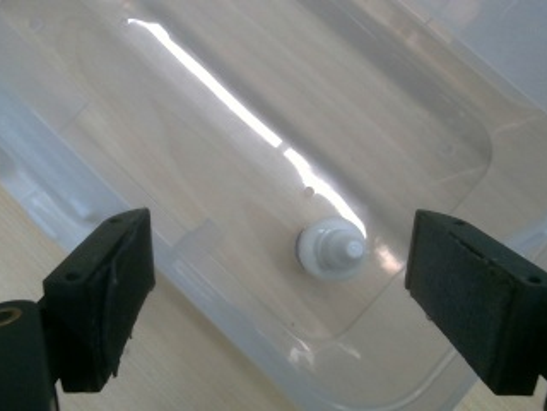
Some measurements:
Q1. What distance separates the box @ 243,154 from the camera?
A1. 9.2 in.

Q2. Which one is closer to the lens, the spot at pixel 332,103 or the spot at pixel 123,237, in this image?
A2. The spot at pixel 123,237.

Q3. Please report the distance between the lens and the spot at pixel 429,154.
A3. 9.5 in.

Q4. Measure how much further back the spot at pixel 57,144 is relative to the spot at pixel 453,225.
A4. 1.5 in.

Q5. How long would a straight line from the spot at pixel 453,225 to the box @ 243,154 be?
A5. 6.3 in.

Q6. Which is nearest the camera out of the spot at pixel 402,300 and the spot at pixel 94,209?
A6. The spot at pixel 94,209.

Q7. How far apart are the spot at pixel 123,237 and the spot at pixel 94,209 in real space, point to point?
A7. 2.1 in.

